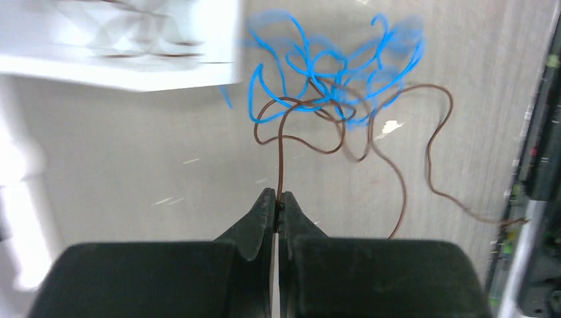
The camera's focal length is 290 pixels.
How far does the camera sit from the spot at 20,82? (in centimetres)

28.3 centimetres or so.

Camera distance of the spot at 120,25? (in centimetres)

The camera is 23.6 centimetres from the spot at 120,25.

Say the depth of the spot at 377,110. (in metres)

That's 0.232 metres.

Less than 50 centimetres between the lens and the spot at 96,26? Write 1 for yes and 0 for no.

1

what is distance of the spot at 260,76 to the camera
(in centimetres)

I'd say 23.8 centimetres.

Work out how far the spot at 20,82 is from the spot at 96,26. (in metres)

The distance is about 0.118 metres.

